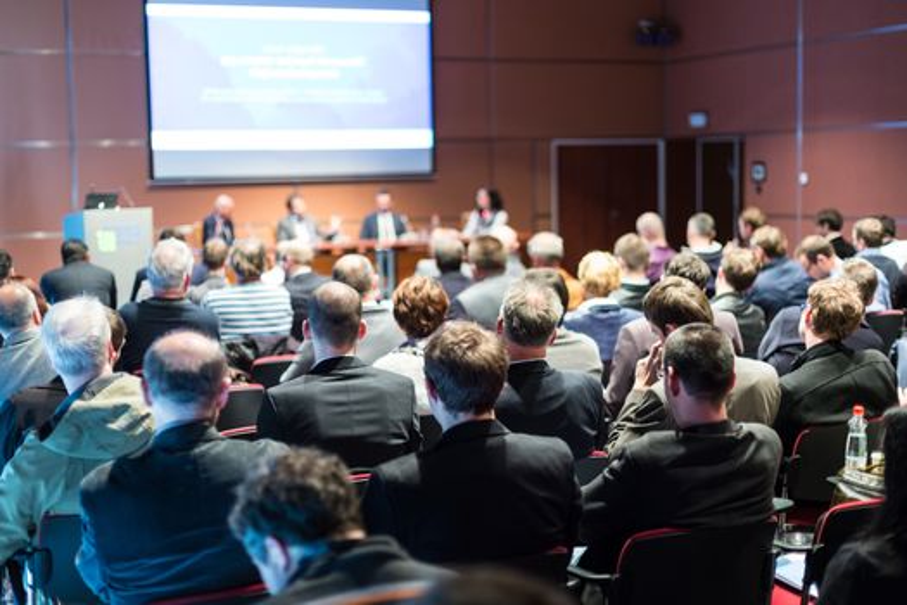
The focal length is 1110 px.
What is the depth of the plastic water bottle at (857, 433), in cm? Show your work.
Endpoints: (857, 404), (855, 469)
Actual span ≈ 22.0 cm
Span in pixels = √((857 − 855)² + (469 − 404)²) = 65 px
Distance = focal length × actual span ÷ span in pixels = 1110 × 22.0 ÷ 65 = 375.7 cm
